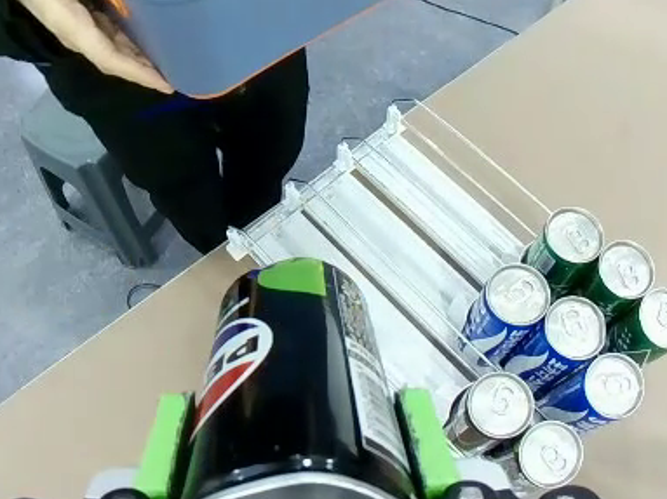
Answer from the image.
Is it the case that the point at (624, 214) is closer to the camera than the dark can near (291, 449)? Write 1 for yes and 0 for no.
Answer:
0
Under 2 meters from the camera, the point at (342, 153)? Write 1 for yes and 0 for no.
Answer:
1
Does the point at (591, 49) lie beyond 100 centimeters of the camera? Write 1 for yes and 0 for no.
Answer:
0
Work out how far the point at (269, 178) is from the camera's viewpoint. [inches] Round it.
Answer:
Roughly 46 inches from the viewpoint.
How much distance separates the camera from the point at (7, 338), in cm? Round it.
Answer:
I'd estimate 151 centimeters.
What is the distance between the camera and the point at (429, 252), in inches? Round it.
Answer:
I'd estimate 25 inches.
